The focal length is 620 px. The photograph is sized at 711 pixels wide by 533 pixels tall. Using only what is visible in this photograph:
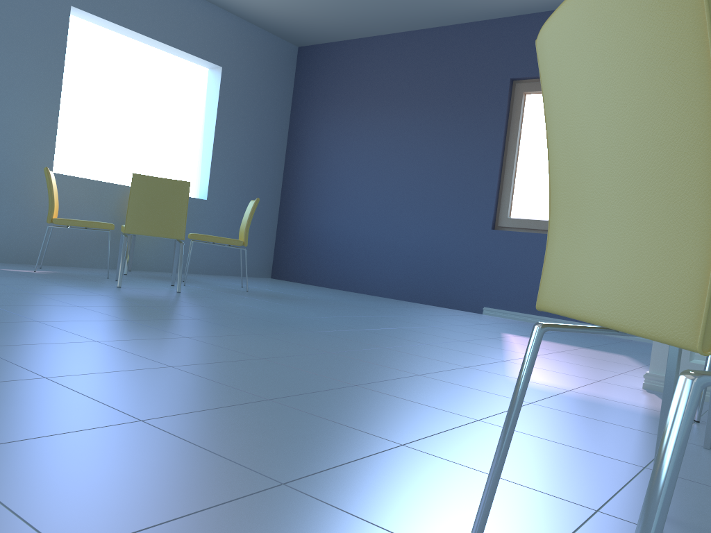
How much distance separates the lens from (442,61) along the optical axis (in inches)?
217

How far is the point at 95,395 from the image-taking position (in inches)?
53.3

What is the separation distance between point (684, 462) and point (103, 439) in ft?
4.04

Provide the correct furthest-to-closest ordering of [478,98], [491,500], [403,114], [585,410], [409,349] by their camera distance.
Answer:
[403,114], [478,98], [409,349], [585,410], [491,500]

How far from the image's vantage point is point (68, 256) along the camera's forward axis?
485cm

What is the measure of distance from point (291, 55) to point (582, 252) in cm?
632

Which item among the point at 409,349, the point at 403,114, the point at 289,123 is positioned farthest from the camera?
the point at 289,123

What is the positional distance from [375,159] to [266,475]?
509 centimetres

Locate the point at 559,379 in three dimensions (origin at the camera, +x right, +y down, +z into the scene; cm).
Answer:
(77, 43, 232)

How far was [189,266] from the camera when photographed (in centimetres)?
579

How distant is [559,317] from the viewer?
15.6 feet

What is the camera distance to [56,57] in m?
4.61

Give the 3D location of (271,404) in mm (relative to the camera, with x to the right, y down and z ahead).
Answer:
(-200, 326, 1457)

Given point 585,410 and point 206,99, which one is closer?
point 585,410

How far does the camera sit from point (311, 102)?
6.44m

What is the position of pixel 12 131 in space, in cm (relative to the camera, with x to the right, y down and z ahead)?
(-246, -97, 442)

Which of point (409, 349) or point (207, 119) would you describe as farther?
point (207, 119)

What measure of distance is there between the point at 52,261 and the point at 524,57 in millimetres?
4092

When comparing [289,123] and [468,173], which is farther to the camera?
[289,123]

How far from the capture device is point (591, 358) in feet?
10.1

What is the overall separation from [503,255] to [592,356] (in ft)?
6.49

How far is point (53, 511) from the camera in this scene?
795 mm

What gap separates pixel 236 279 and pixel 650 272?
5424 mm
